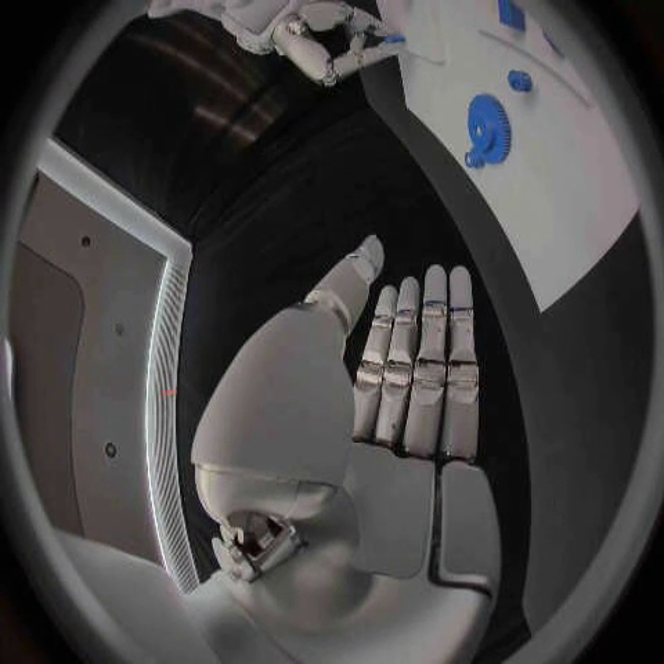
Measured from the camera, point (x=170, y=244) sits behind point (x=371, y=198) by 510 mm.
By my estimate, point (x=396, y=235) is 667 mm from the camera.
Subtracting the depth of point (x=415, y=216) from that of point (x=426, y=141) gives -388 mm.
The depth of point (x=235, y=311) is 996 mm.
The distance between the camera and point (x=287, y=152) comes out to 1024 mm.
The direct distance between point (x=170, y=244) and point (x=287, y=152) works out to 1218 mm.
